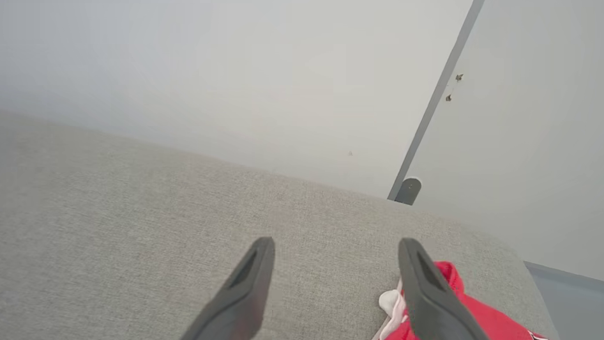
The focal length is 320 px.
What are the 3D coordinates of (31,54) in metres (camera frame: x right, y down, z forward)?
(-0.477, -0.205, 0.598)

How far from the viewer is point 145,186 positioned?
1.191ft

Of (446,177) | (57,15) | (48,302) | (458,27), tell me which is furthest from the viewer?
(446,177)

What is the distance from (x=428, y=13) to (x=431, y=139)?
0.268 metres

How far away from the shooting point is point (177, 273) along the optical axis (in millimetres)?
280

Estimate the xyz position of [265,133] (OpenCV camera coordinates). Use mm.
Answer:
(-66, -69, 613)

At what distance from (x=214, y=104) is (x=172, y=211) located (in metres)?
0.304

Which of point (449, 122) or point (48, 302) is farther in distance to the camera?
point (449, 122)

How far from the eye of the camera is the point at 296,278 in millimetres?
296

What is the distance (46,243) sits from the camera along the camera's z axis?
0.284 meters

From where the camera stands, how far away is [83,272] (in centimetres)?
26.7

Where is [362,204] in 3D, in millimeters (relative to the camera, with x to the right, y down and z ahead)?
(82, 45, 412)

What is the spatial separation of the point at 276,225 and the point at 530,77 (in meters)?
0.532

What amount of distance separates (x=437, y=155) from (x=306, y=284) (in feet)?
1.602

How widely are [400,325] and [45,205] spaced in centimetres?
34.4

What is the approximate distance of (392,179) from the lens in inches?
24.70

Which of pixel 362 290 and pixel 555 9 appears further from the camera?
pixel 555 9

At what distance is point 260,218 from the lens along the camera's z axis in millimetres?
352

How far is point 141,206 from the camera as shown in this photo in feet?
1.102

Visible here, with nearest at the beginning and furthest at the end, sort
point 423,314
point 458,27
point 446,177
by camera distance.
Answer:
point 423,314, point 458,27, point 446,177

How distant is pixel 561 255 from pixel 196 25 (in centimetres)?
99.4

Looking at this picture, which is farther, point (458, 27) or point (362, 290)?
point (458, 27)

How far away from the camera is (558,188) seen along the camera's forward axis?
0.647 m
